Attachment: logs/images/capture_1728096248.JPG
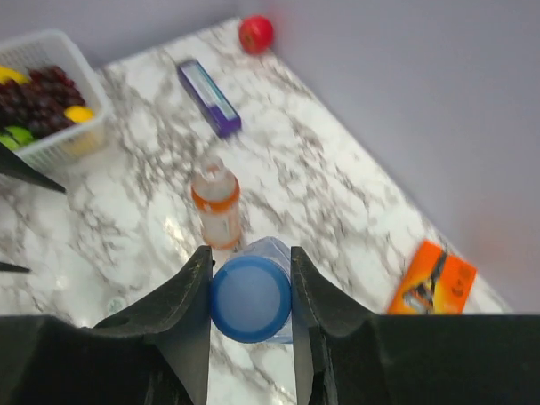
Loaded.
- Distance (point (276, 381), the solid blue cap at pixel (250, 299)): 44.6 centimeters
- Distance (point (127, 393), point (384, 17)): 58.7 centimeters
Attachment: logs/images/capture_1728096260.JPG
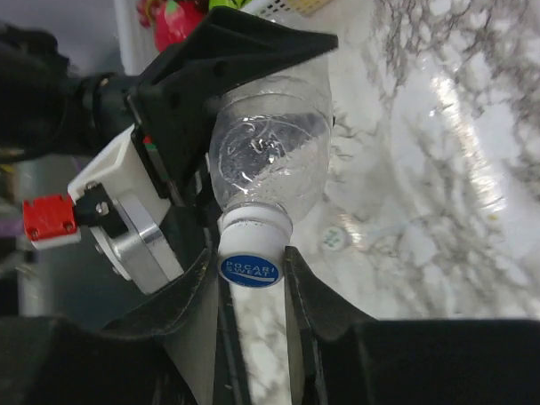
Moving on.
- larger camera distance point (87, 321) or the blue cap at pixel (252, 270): point (87, 321)
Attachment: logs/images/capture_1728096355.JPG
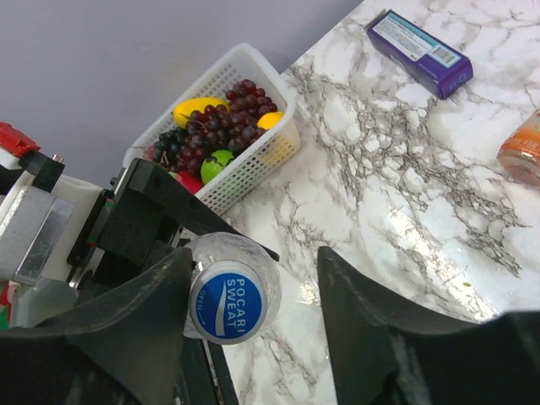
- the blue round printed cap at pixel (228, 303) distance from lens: 13.0 centimeters
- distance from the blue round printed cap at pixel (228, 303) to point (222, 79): 62.4 centimeters
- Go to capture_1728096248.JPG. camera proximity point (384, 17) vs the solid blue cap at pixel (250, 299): the solid blue cap at pixel (250, 299)
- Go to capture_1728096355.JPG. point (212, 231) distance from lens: 24.6 centimeters
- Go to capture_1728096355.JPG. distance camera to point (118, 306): 8.5 centimeters
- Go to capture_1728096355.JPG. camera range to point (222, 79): 68.4 centimeters
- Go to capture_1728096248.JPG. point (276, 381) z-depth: 50.3 centimeters
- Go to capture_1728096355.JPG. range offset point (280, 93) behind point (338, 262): 41.2 centimeters
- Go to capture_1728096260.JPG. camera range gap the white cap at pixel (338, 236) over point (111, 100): 20.5 centimeters
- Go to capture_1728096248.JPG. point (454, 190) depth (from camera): 56.5 centimeters
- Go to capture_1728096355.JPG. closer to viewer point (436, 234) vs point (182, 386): point (436, 234)
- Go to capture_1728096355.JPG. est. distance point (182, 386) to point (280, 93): 47.5 centimeters
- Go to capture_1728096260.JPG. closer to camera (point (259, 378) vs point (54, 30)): point (259, 378)
